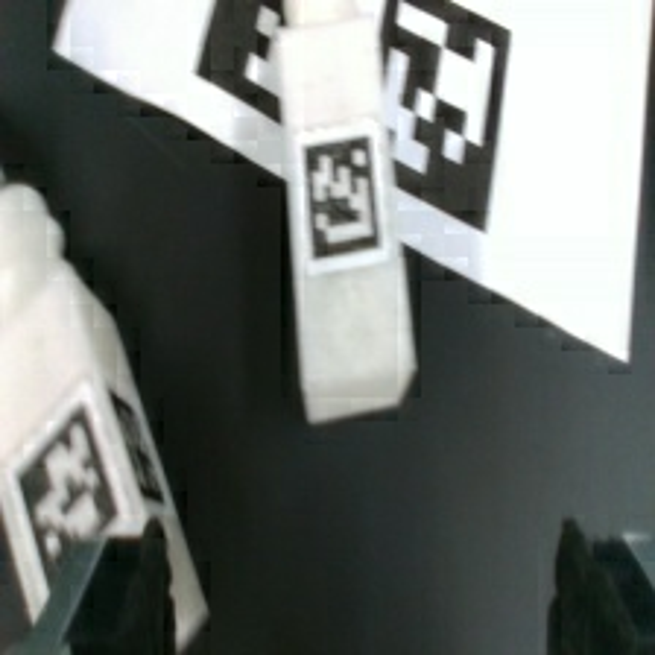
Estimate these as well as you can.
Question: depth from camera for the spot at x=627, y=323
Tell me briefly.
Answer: Estimated at 16 centimeters.

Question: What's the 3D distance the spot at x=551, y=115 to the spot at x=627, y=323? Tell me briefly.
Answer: Somewhere around 5 centimeters.

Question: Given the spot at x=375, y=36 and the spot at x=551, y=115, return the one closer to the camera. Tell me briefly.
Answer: The spot at x=375, y=36.

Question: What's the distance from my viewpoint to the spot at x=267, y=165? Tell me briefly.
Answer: Maybe 16 centimeters.

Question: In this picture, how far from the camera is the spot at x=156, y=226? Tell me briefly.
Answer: It's 16 centimeters away.

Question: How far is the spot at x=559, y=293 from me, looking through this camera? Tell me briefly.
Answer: Somewhere near 16 centimeters.

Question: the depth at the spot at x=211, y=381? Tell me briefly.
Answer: Looks like 15 centimeters.

